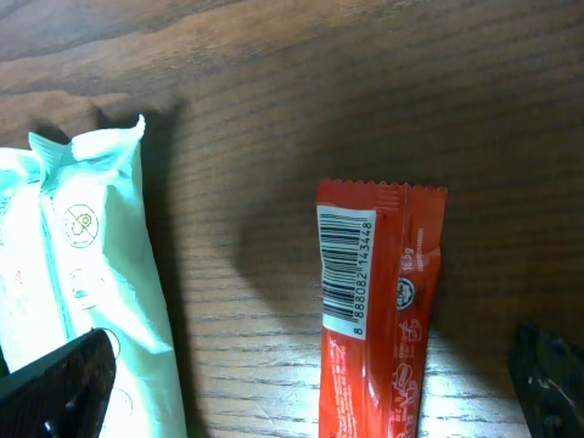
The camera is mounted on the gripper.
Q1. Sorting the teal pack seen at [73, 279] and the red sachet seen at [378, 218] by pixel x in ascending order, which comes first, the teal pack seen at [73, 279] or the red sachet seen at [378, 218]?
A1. The teal pack

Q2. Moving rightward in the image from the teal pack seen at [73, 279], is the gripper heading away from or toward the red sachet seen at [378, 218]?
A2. Toward

